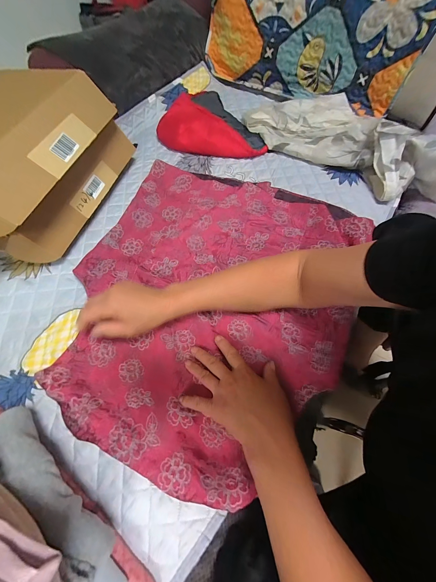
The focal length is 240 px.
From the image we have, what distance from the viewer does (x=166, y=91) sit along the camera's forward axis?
0.804 metres

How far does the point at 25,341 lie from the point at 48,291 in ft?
0.325

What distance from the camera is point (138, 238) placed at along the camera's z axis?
0.518 meters

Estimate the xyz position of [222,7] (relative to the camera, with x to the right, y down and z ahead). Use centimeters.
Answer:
(1.5, -99.9, 83.2)

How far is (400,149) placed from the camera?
54.5 cm

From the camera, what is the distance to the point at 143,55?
72.4 cm

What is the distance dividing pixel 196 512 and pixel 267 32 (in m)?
1.275

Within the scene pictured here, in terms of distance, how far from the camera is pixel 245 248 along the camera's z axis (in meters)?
0.497

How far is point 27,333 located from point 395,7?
1.213m

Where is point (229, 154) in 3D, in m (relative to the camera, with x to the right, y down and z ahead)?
(0.033, -0.375, 0.646)

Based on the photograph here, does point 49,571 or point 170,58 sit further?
point 170,58

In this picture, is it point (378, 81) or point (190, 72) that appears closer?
point (378, 81)

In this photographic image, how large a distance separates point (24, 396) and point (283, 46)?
118.1cm

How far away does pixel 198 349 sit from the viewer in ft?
1.280

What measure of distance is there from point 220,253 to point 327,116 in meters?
0.582

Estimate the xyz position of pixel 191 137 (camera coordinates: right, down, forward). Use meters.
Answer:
(-0.070, -0.412, 0.633)

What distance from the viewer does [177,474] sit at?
12.29 inches

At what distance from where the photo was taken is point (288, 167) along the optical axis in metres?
0.628

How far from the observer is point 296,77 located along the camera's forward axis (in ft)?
2.664

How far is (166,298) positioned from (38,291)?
0.959 feet

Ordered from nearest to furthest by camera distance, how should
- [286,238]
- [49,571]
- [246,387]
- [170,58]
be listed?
[49,571] < [246,387] < [286,238] < [170,58]

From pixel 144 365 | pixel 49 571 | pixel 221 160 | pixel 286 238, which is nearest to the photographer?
pixel 49 571

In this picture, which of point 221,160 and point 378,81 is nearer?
point 221,160
